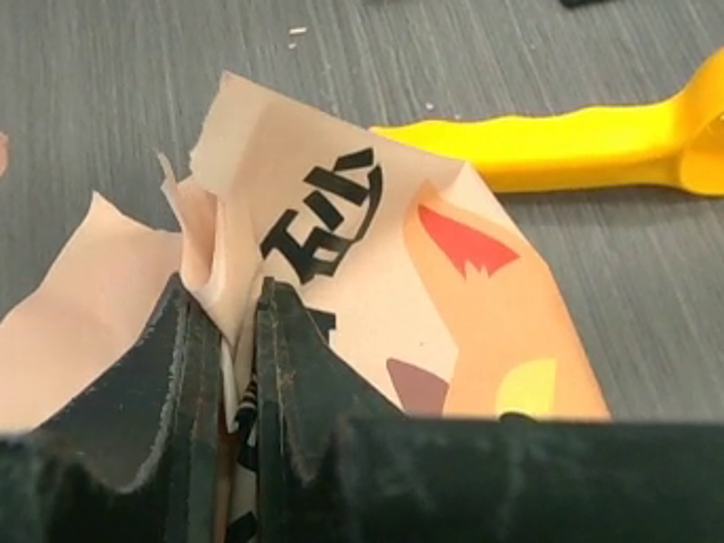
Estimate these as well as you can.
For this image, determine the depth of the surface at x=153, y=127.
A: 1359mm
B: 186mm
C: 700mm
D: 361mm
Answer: D
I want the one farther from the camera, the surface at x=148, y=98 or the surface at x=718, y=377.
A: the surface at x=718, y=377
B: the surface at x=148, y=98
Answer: B
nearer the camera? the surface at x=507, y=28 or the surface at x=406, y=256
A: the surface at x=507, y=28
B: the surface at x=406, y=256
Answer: B
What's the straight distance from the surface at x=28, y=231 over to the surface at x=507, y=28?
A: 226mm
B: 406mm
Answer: A
